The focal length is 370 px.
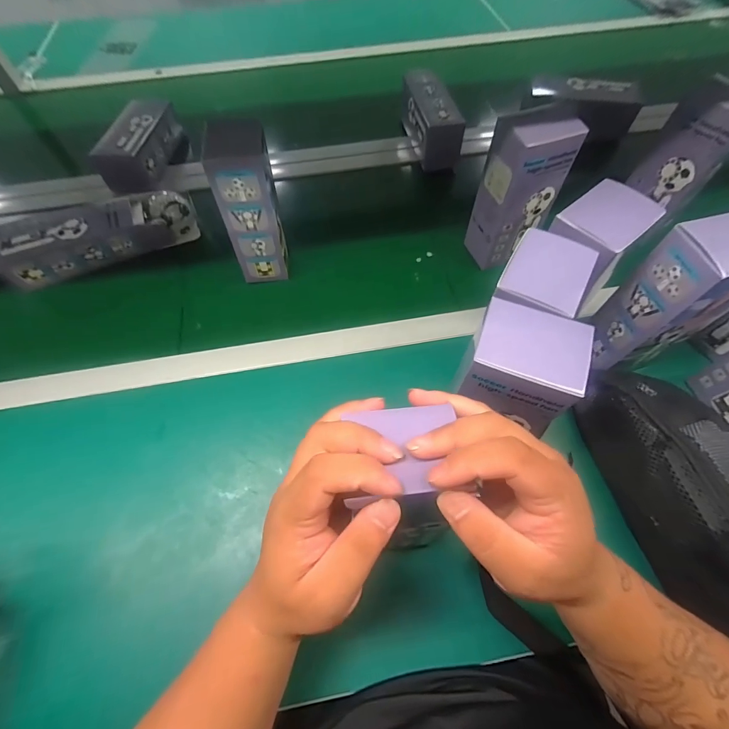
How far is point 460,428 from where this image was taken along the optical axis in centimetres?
22.3

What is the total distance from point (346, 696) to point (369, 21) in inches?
71.73

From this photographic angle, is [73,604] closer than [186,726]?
No

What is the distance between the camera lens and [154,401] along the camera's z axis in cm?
46.1

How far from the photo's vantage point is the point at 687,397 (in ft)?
1.305

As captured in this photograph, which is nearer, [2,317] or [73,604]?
[73,604]

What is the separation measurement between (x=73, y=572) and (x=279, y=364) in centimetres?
31.0

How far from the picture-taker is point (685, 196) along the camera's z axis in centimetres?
51.8

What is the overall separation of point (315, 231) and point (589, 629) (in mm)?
624

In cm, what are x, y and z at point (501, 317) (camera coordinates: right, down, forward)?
(10.7, -3.7, 28.6)

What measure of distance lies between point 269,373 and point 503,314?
1.027 feet

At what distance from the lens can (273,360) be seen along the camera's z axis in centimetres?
50.0

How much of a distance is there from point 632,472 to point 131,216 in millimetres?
723

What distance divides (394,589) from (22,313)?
2.398ft

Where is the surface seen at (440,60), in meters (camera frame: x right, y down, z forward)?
(0.191, -0.758, 0.911)

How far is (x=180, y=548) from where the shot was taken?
38.9 centimetres

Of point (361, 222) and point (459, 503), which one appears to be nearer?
point (459, 503)

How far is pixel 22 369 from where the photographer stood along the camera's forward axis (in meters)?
0.643

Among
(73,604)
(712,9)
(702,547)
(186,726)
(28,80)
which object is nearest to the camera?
(186,726)

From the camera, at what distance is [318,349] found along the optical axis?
50.1 centimetres

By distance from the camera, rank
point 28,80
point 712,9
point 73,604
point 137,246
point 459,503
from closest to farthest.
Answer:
point 459,503 < point 73,604 < point 137,246 < point 28,80 < point 712,9

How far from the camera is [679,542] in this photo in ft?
1.066

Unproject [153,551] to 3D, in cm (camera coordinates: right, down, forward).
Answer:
(-22.5, 19.8, 38.8)
